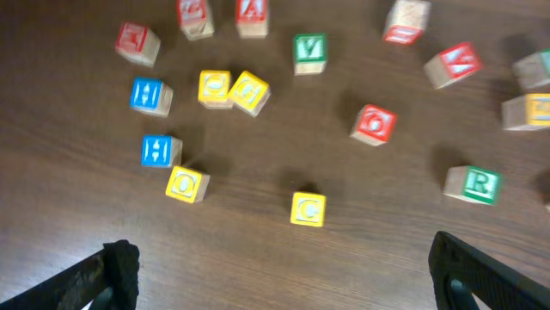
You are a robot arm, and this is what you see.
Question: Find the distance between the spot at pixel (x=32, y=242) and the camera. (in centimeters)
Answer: That's 30.9 centimeters.

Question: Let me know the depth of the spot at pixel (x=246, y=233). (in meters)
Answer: About 0.298 meters.

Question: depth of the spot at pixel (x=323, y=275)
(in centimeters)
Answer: About 29.1 centimeters.

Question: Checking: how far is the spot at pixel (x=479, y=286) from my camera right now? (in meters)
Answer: Estimated at 0.068 meters.

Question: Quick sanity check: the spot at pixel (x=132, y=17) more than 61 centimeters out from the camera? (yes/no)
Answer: no

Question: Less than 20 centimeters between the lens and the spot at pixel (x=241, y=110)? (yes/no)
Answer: no

